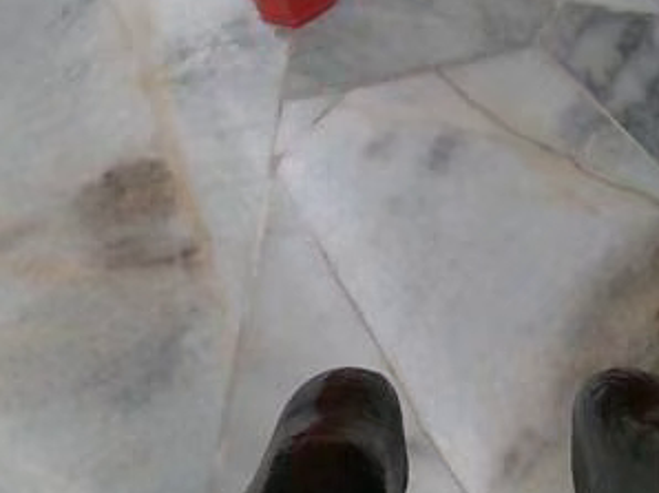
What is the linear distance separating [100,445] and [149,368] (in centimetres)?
7.0

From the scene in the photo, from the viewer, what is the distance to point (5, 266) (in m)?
0.744

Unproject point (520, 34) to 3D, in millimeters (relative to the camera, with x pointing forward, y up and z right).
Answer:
(703, 163, 148)

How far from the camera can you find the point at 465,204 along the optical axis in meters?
0.680

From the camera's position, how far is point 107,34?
778 millimetres

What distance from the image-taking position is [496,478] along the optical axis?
628 millimetres

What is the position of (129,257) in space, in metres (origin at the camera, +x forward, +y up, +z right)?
(0.723, -0.009, -0.160)

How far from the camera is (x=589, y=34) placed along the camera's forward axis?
0.693 metres

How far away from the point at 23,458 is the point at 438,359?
0.335 m

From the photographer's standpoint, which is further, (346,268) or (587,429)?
(346,268)

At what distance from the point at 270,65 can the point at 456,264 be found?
0.223m

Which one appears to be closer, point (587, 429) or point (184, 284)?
point (587, 429)

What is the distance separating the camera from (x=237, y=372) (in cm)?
68.1

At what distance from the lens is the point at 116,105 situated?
0.759 metres

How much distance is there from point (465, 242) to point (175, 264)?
8.96 inches

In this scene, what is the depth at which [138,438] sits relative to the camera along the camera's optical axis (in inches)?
26.88
